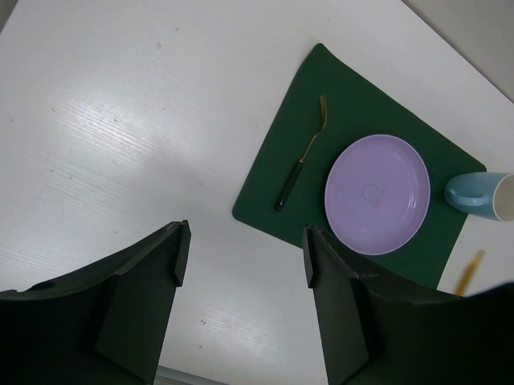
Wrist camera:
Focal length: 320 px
> how far away is the plate @ (377, 190) from the camera in this shot
21.1 inches
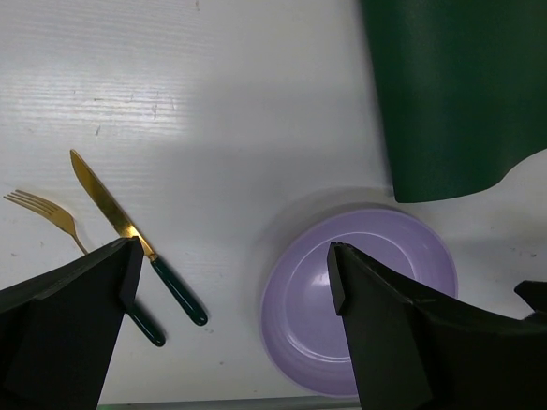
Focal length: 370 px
> how far away is the gold utensil @ (44, 208) from the camera in this shot
12.2 inches
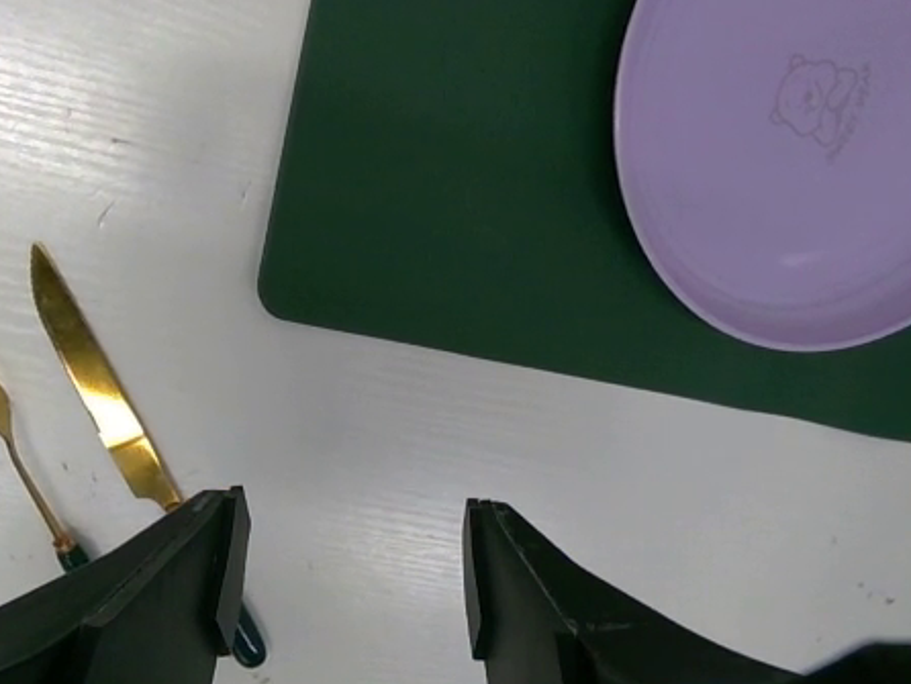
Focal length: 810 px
> how far away is the plate @ (824, 131) from the camera in this shot
13.2 inches
